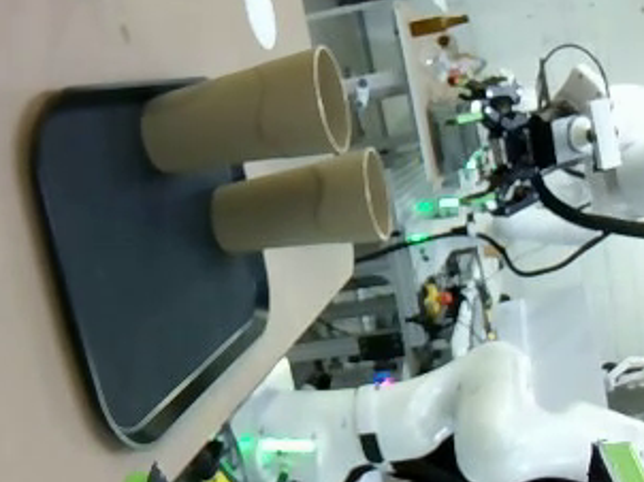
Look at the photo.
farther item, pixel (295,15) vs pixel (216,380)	Pixel (295,15)
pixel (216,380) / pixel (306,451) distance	0.42 metres
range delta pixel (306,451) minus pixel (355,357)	-1.71 metres
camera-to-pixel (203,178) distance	0.73 metres
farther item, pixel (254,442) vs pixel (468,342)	Pixel (468,342)
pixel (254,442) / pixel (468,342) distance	1.63 metres
